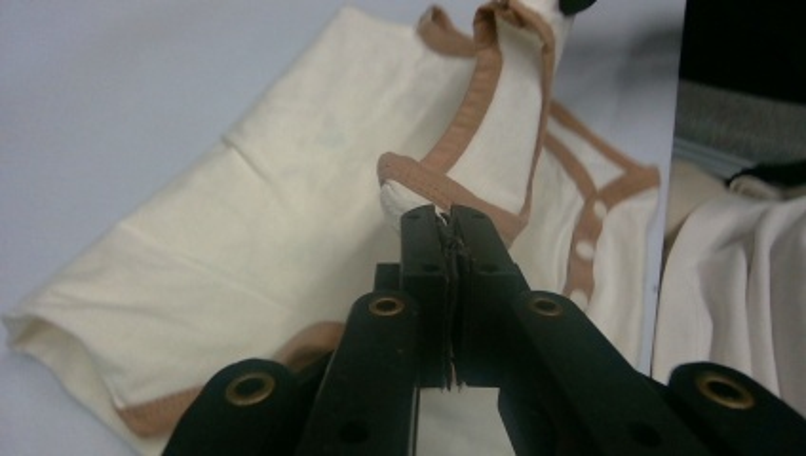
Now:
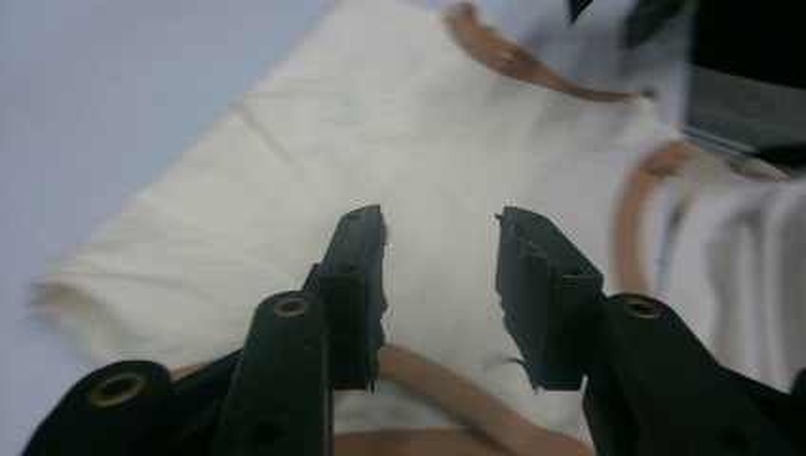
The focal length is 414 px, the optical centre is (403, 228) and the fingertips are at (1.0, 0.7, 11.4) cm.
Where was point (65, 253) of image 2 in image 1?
[41, 285]
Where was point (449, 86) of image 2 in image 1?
[426, 101]
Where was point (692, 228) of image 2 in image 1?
[686, 252]
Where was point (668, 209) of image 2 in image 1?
[663, 234]
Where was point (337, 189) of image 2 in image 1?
[317, 209]
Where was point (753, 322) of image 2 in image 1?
[750, 346]
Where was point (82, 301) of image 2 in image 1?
[59, 334]
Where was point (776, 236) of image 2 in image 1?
[770, 257]
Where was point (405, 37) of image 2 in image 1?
[383, 50]
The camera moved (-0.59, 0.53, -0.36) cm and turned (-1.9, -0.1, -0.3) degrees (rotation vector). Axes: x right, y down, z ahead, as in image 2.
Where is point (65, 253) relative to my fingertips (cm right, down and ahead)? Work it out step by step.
Match in image 1: (41, 285)
Lens distortion: small
Corrected for the turn = (41, 285) rotated by (1.9, 0.1, 0.3) degrees = (43, 269)
Disparity in x = 43 - 65 = -22 px
Pixels from centre = 43 - 403 = -360 px
Depth = (focal length * move right - pixels from centre * move ahead) / disparity = (414 * (-0.59) - (-360) * (-0.36)) / (-22) = (-244.26 - 129.6) / (-22) = -373.86 / (-22) = 17.0 cm
Right of the camera = (x - centre x) * depth / focal length = (65 - 403) * 17.0 / 414 = -13.9 cm
Down from the camera = (y - centre y) * depth / focal length = (253 - 228) * 17.0 / 414 = 1.0 cm
From the fingertips = (right, down, depth) - fingertips = (-13.9, 1.0, 17.0) - (1.0, 0.7, 11.4) = (-14.9, 0.3, 5.6) cm
Between the fingers? no
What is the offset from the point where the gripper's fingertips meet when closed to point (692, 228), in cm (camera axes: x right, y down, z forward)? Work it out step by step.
Match in image 1: (686, 252)
Lens distortion: small, but the parallax is too slight for a reliable depth
Estimated depth ≈ 24.7 cm
Right of the camera ≈ 17.5 cm
Down from the camera ≈ 0.0 cm
From the fingertips = (right, down, depth) - fingertips = (17.5, 0.0, 24.7) - (1.0, 0.7, 11.4) = (16.5, -0.7, 13.3) cm
Between the fingers? no
